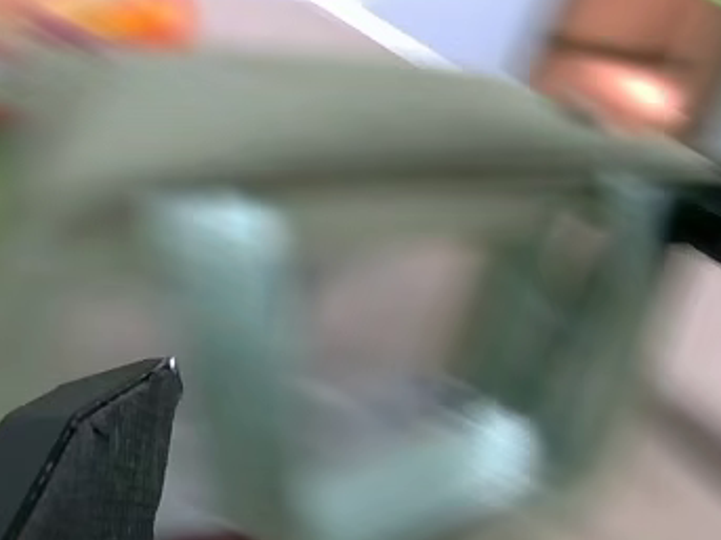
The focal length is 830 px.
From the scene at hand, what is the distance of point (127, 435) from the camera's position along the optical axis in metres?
0.085

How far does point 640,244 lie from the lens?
28.5 centimetres

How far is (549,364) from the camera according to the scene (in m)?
0.319

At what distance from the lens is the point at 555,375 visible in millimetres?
319

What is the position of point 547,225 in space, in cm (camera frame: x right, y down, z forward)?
(6.5, -1.5, 29.1)

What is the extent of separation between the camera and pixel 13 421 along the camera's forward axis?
76 mm

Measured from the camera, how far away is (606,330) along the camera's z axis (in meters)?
0.302

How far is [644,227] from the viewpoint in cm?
28.2

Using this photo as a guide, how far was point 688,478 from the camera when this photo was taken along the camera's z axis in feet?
1.334

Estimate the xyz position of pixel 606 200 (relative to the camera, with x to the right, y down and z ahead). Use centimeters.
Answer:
(8.2, -2.3, 27.8)

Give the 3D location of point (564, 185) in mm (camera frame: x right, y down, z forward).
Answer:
(66, -27, 270)

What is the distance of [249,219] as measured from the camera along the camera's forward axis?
6.82 inches
